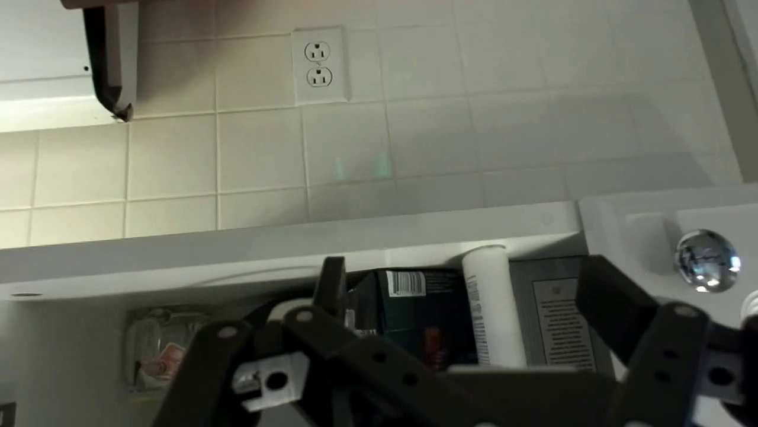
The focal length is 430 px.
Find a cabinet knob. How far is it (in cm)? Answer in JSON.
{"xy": [707, 261], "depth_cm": 22.1}
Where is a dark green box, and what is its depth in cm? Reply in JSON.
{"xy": [426, 302], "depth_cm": 32.9}
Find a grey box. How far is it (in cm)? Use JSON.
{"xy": [560, 320], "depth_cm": 34.2}
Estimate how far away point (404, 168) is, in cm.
56.3
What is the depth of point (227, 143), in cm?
56.1
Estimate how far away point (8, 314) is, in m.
0.281
